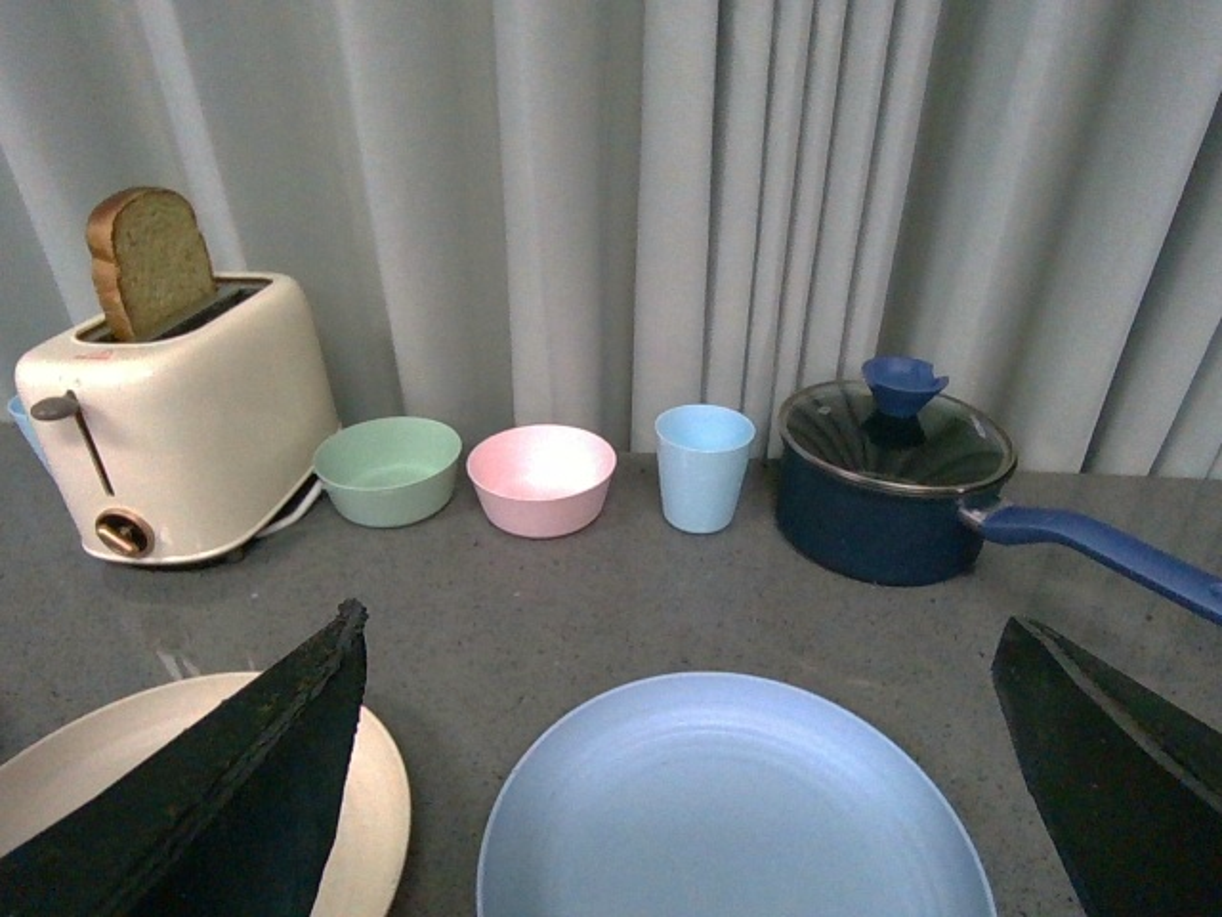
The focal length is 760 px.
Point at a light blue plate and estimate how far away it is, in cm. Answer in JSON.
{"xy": [734, 812], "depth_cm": 38.0}
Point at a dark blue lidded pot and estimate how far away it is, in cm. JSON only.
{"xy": [898, 480], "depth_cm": 50.4}
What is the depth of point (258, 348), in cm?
56.4
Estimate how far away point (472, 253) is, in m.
0.65
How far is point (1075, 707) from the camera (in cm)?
8.4
